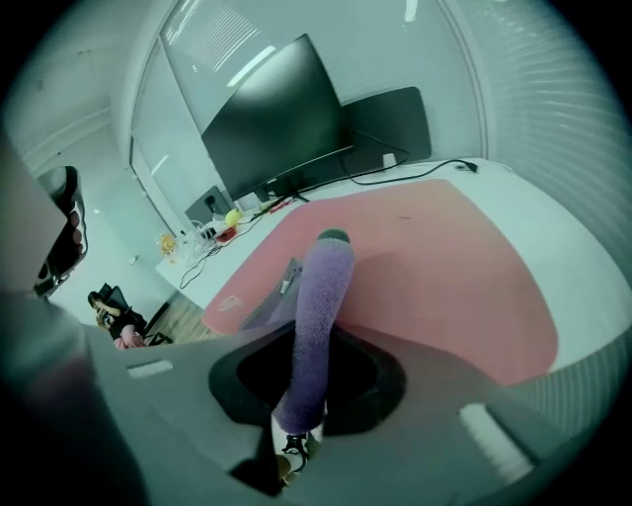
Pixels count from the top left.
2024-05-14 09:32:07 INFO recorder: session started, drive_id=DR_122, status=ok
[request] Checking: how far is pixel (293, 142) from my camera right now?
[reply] about 41.3 cm
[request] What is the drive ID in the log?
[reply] DR_122
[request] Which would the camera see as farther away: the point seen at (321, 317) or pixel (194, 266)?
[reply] pixel (194, 266)
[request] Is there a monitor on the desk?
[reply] Yes, there is a monitor on the desk.
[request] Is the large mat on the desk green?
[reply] No, the large mat on the desk is pinkish red.
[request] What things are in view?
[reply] Monitor, desk, large mat, cables, fuzzy purple object, seated person
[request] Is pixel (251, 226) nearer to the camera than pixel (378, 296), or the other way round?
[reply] pixel (378, 296)
